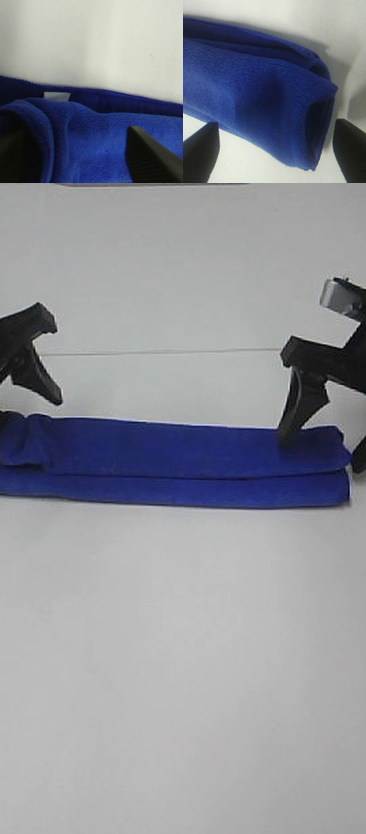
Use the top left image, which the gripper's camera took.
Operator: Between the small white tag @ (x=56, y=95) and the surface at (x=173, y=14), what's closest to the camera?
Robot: the small white tag @ (x=56, y=95)
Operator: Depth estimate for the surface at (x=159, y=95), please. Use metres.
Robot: about 0.255 m
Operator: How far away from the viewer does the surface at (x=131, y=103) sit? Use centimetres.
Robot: about 22.5 cm
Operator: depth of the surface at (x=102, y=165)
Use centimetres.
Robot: about 17.4 cm
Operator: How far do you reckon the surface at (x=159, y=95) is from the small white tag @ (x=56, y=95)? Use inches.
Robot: about 5.2 in
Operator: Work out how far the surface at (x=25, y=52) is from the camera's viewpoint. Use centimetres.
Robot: about 16.1 cm
